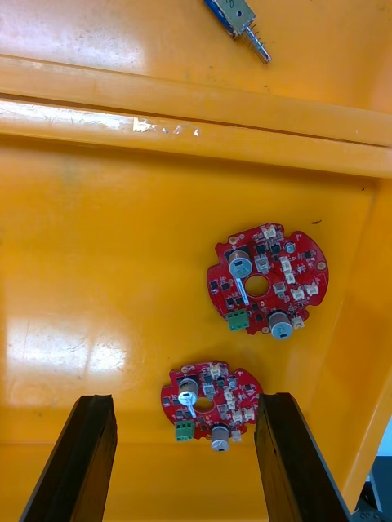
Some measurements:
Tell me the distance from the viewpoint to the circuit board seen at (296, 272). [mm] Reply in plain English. The depth of the circuit board seen at (296, 272) is 241 millimeters.
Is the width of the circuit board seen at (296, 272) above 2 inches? yes
